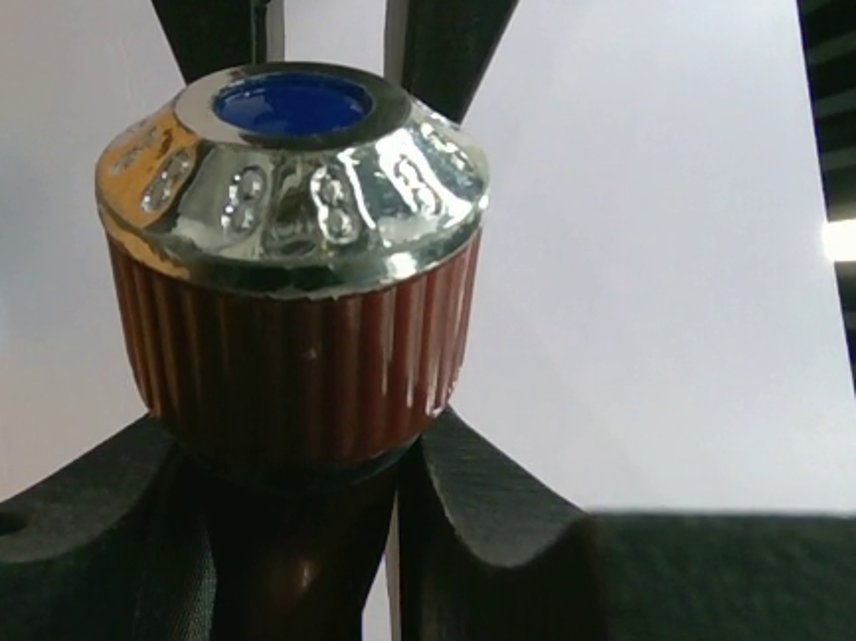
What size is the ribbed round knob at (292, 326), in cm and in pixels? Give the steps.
Real span ≈ 4.2 cm
Opposite edges: (292, 64), (292, 471)
Span in pixels = 471 - 64 = 407 px
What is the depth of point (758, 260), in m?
0.867
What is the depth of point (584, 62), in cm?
84.7
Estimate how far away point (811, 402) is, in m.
0.870
